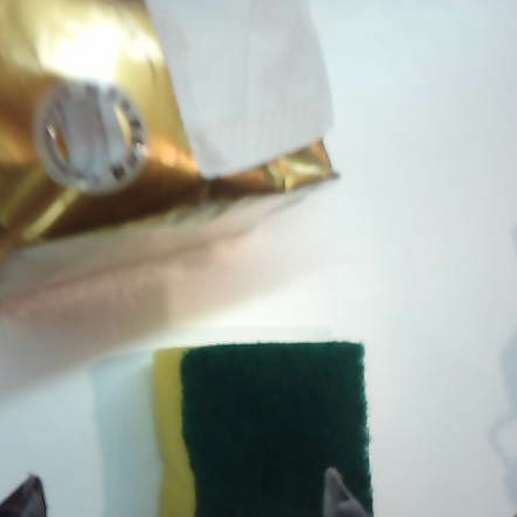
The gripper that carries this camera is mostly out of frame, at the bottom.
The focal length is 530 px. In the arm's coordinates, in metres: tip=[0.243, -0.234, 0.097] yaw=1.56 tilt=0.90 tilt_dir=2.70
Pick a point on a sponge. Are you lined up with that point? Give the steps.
Sponge: at (272, 447)
Spot straight below the gripper: (80, 470)
Error right in the picture ~ 0.049 m
Error up in the picture ~ 0.008 m
Picture right, in the arm's axes = (cos(yaw), sin(yaw)) = (cos(1.56), sin(1.56)) = (0.011, 1.000)
Picture up, in the arm's axes = (-sin(yaw), cos(yaw)) = (-1.000, 0.011)
Move = error right * picture right + error up * picture up = 0.049 * (0.011, 1.000) + 0.008 * (-1.000, 0.011) = (-0.007, 0.049) m
Target = tip + move = (0.243, -0.234) + (-0.007, 0.049) = (0.236, -0.185) m
Distance to move = sqrt((-0.007)**2 + 0.049**2) = 0.049 m
Lined up (within 0.02 m)? 0.049 >= 0.02, so no
